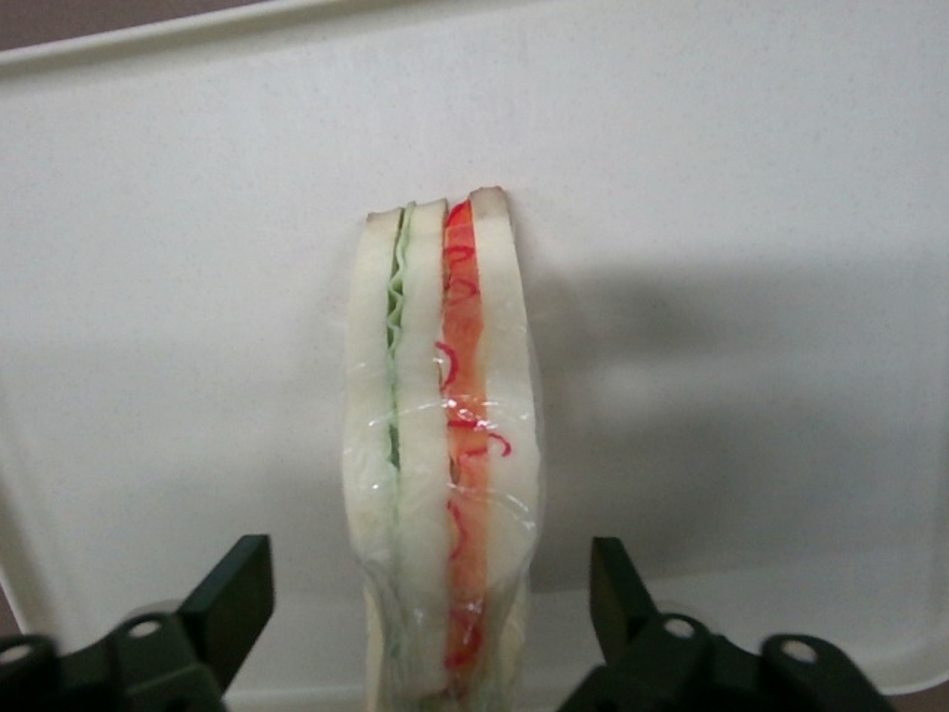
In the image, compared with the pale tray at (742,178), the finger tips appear lower.
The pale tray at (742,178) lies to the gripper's right.
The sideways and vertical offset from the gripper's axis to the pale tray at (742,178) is 3.8 inches to the right and 4.2 inches up.
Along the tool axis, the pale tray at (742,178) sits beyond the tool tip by 1.4 inches.
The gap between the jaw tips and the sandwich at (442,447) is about 1.8 inches.
